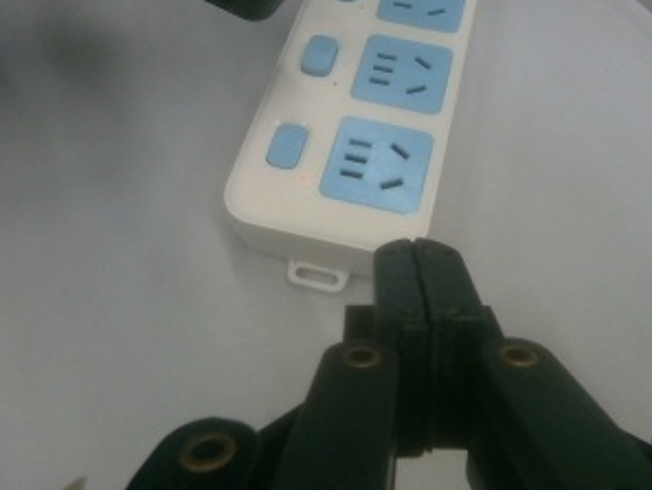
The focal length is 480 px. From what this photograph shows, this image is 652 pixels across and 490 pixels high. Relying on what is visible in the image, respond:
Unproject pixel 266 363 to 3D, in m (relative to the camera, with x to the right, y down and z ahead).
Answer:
(-0.020, 0.042, 0.170)

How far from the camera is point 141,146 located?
20.7cm

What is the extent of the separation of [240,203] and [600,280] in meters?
0.137

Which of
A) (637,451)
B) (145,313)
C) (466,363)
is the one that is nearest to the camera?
(637,451)

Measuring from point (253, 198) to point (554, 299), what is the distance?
0.380 feet

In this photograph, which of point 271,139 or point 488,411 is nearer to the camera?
point 488,411

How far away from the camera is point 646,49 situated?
0.710 feet

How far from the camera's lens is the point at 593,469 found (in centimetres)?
4.8

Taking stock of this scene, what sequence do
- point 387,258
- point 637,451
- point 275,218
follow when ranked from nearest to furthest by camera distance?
point 637,451, point 387,258, point 275,218

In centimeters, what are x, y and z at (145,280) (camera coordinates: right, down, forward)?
(-6.6, 1.3, 18.4)

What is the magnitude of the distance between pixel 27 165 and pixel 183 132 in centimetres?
6.4

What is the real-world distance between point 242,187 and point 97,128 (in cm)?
8.9

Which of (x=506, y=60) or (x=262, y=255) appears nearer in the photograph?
(x=262, y=255)

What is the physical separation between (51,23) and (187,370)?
0.596 ft

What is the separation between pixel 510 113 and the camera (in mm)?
206

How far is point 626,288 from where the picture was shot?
0.564 ft

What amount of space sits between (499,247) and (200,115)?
5.42 inches

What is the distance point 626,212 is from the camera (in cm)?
18.4

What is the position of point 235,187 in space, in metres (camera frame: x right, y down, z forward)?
(-0.030, -0.019, 0.165)

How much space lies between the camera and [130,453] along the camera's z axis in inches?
6.34

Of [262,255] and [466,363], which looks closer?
[466,363]

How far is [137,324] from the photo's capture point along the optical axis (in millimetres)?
178

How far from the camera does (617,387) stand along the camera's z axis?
0.158 m
